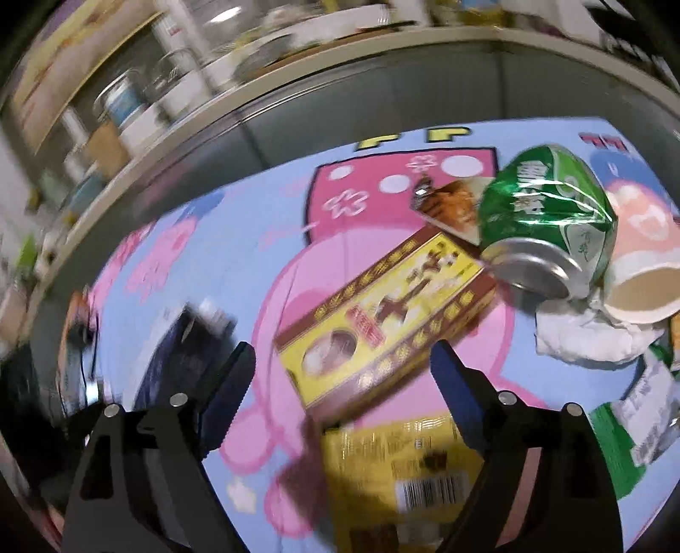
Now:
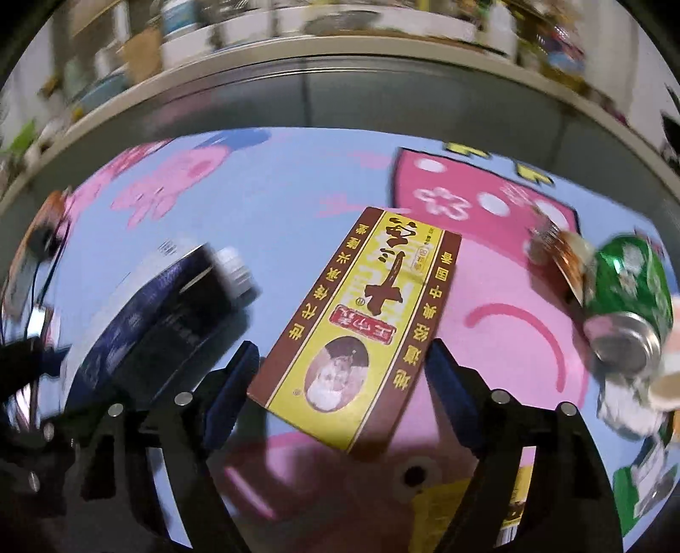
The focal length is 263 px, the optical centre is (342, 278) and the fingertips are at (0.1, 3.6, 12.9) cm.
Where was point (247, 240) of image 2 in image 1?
[219, 285]
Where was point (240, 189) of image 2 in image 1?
[208, 250]
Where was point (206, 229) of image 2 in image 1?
[191, 288]
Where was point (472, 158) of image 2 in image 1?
[381, 146]
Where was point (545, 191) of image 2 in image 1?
[459, 143]
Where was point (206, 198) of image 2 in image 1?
[188, 264]
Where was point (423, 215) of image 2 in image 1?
[326, 224]
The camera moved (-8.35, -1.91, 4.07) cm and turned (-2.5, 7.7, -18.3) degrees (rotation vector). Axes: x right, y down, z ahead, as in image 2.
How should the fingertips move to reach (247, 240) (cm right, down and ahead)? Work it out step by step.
Match in image 1: (219, 285)
Lens distortion: too large to triangulate
Depth ≈ 17.7 cm
Right of the camera ≈ -6.7 cm
Down from the camera ≈ -2.7 cm
From the fingertips = (right, down, depth) - fingertips = (-6.7, -2.7, 17.7) - (0.1, 3.6, 12.9) = (-6.8, -6.3, 4.8) cm
Between the fingers? no
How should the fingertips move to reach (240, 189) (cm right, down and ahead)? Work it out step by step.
Match in image 1: (208, 250)
Lens distortion: too large to triangulate
Depth ≈ 21.7 cm
Right of the camera ≈ -9.2 cm
Down from the camera ≈ -8.1 cm
From the fingertips = (right, down, depth) - fingertips = (-9.2, -8.1, 21.7) - (0.1, 3.6, 12.9) = (-9.3, -11.7, 8.8) cm
Between the fingers? no
